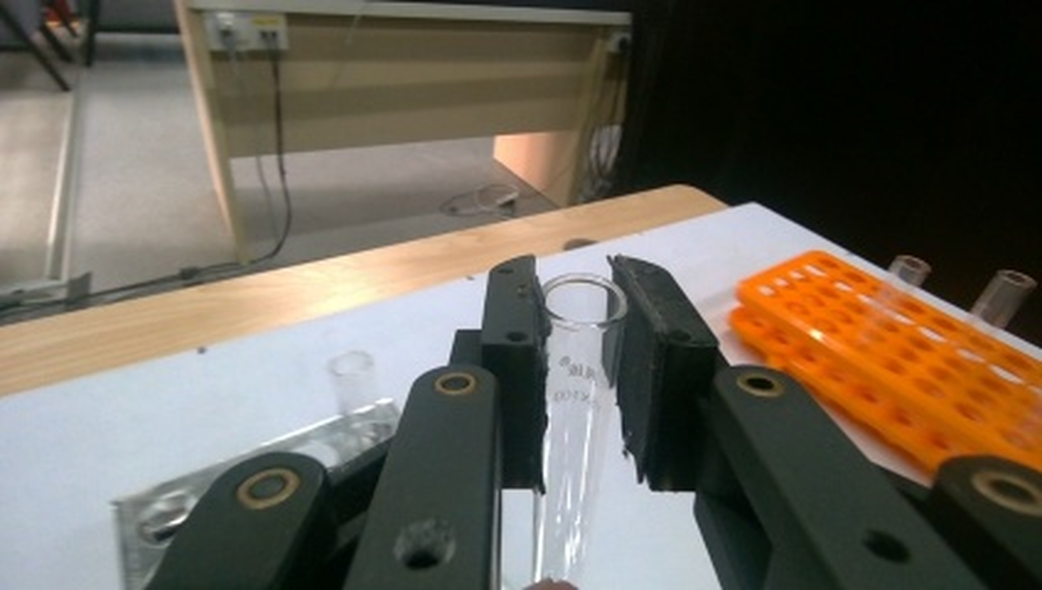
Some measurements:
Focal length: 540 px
how big is the test tube at (1011, 286) lengthwise
No need to be exact.
3 centimeters.
At what distance from the camera does the orange rack appear? No need to be exact.
33 centimeters.
